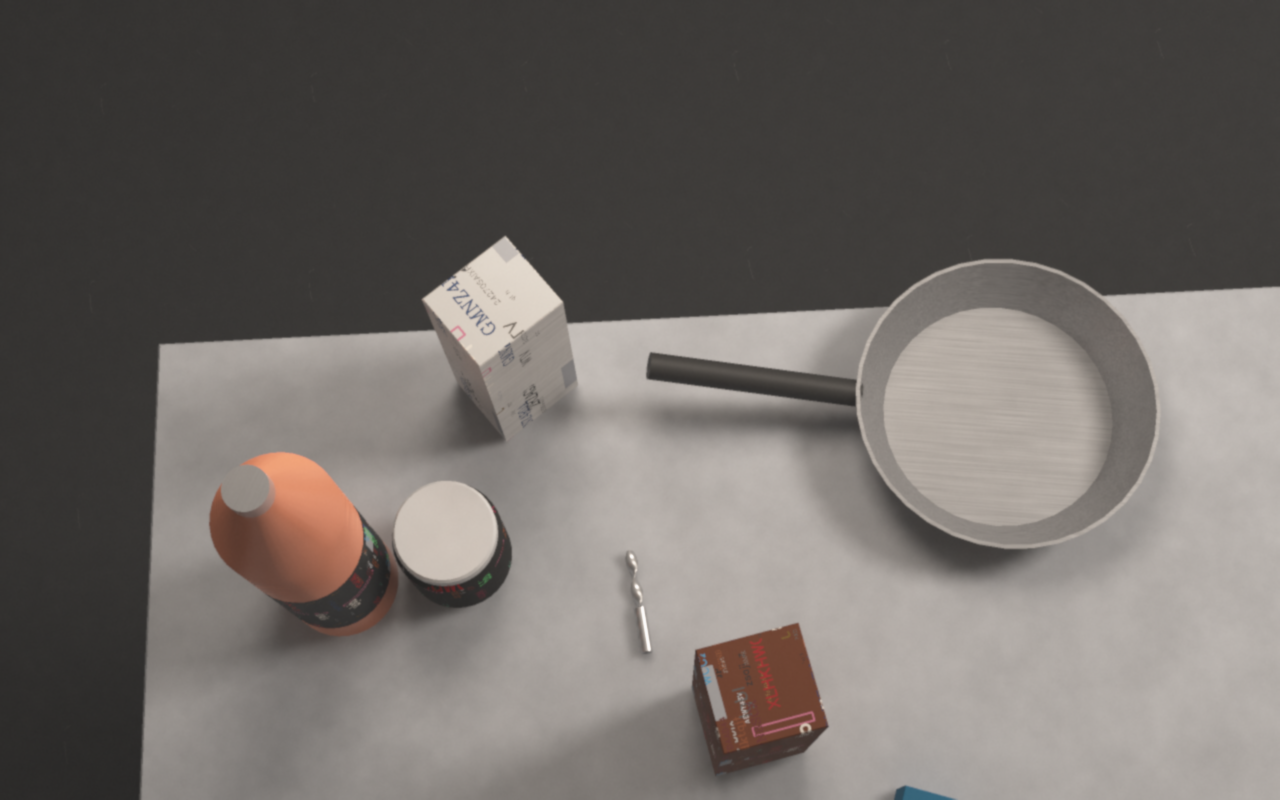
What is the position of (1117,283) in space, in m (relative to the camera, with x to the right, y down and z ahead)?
(0.630, -0.154, 2.117)

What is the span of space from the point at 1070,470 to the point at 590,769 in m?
0.452

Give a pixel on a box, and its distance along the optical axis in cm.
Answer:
(504, 337), 113.5 cm

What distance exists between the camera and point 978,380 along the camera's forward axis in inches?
51.96

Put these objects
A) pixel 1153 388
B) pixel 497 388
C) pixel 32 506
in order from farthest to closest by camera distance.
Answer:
1. pixel 32 506
2. pixel 1153 388
3. pixel 497 388

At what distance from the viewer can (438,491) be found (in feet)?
3.955

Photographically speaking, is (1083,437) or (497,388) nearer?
(497,388)

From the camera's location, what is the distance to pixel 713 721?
1.058 m

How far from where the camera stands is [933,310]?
4.350 ft

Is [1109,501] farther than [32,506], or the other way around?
[32,506]

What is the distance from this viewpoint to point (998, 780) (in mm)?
1230

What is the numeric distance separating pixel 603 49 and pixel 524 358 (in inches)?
45.16

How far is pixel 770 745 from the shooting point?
1.067 m

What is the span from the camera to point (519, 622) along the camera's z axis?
4.175ft

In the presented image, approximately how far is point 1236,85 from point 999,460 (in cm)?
114.6

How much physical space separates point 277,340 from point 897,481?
0.526 m

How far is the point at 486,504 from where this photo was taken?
3.944ft

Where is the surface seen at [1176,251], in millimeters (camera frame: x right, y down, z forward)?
(711, -197, 2129)
